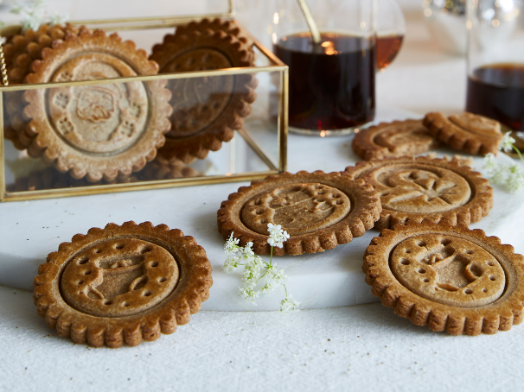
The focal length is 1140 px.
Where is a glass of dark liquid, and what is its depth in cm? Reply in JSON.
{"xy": [336, 52], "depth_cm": 62.6}
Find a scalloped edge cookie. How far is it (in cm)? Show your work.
Position in the image: (131, 323)
Opposite edges: (36, 306), (211, 273)
Size in pixels = sqrt((211 - 36)**2 + (306 - 273)**2) = 178 px
Actual size ~ 7.3 cm
Distance from the camera = focal length * actual size / size in pixels = 1140 * 7.3 / 178 = 46.8 cm
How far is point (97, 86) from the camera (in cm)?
55.0
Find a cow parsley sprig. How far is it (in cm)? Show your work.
Position in the image: (259, 268)
Opposite edges: (233, 232), (284, 312)
Size in pixels = sqrt((284 - 233)**2 + (312 - 232)**2) = 95 px
Actual size ~ 4.0 cm
Distance from the camera = focal length * actual size / size in pixels = 1140 * 4.0 / 95 = 48.0 cm
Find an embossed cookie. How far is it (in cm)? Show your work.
Position in the image: (123, 285)
Opposite edges: (35, 300), (209, 268)
Size in pixels = sqrt((209 - 35)**2 + (300 - 268)**2) = 177 px
Actual size ~ 7.4 cm
Distance from the camera = focal length * actual size / size in pixels = 1140 * 7.4 / 177 = 47.7 cm
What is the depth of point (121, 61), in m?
0.568
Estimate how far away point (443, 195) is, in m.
0.542
